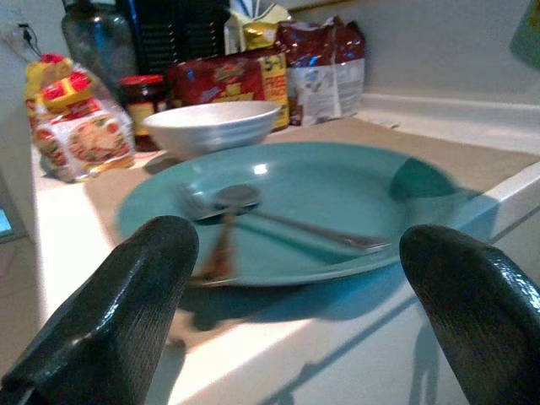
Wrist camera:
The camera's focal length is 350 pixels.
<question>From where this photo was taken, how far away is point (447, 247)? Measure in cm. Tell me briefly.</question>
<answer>About 8.2 centimetres from the camera.</answer>
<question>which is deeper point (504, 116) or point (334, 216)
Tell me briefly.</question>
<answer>Point (504, 116), it's more distant.</answer>
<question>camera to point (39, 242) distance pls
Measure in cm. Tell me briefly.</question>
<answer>Maybe 28.1 centimetres.</answer>
